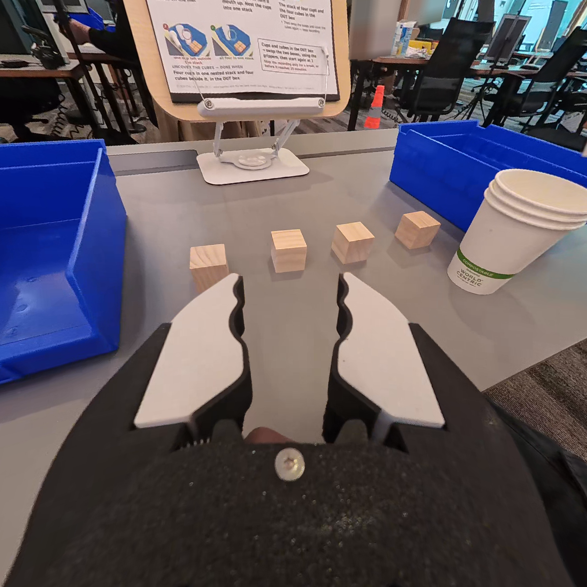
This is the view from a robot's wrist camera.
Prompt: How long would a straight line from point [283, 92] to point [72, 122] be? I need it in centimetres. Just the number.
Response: 352.4

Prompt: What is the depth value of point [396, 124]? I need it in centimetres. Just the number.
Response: 335.5

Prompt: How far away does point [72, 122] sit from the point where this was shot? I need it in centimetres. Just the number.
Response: 260.6

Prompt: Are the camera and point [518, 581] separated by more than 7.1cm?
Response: No

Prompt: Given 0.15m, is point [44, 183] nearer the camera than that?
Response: No

